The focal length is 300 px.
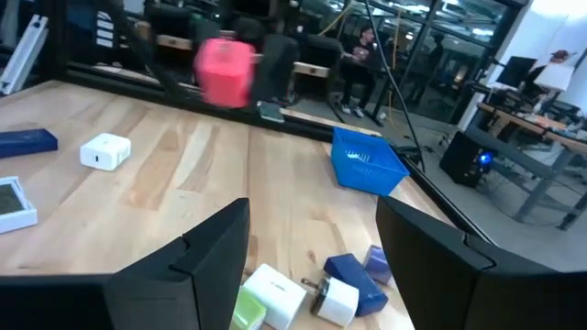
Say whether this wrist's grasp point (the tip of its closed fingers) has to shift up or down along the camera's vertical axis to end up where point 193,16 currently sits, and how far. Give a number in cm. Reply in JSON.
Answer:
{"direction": "up", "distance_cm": 15.3}

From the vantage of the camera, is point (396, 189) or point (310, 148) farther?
point (310, 148)

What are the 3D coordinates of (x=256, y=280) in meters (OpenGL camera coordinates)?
(-0.030, -0.099, -0.249)

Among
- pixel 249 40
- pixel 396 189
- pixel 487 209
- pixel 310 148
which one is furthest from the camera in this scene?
pixel 487 209

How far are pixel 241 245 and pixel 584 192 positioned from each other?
157.52 inches

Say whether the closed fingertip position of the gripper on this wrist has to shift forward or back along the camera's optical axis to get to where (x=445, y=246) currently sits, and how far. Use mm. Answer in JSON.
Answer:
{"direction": "back", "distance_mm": 41}

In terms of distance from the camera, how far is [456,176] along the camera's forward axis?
328.9cm

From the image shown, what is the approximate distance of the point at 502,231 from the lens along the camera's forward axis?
2.50 metres

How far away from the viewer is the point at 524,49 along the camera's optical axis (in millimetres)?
4643

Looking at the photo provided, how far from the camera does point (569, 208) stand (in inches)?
113.85

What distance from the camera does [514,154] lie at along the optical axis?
304.2cm

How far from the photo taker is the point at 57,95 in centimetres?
49.7

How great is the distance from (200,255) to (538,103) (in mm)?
4016

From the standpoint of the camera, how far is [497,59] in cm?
493.9

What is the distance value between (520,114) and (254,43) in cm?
384.1

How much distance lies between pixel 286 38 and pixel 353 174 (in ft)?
0.90

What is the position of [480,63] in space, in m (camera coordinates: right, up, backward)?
(3.104, 1.632, -4.866)

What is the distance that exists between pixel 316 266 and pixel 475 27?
19.200ft

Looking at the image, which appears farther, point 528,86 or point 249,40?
point 528,86

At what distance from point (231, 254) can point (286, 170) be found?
1.363ft

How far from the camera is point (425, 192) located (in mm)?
584

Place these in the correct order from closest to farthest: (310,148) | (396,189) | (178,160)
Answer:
(178,160) → (396,189) → (310,148)

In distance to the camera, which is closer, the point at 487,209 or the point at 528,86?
the point at 487,209

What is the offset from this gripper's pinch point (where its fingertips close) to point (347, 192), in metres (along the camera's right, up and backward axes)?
(0.080, -0.030, -0.383)

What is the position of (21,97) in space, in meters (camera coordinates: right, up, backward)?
(-0.417, 0.100, -0.455)

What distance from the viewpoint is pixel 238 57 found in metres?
0.22

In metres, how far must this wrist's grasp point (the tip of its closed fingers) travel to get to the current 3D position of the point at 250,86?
0.15
